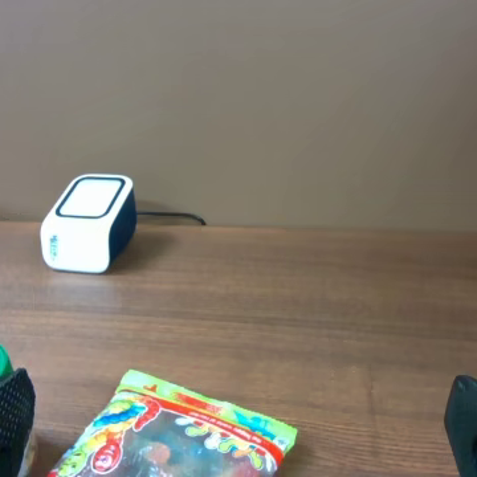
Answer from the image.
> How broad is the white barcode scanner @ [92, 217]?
about 0.110 m
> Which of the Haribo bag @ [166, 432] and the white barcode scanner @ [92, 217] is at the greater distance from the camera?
the white barcode scanner
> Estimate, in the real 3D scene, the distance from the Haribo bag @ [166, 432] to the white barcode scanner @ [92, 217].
about 0.315 m
